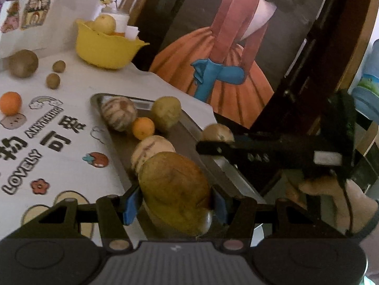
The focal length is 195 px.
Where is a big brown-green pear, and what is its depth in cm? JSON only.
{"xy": [174, 190], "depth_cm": 12.7}
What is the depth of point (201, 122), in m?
0.479
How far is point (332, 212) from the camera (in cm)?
16.5
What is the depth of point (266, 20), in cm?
69.5
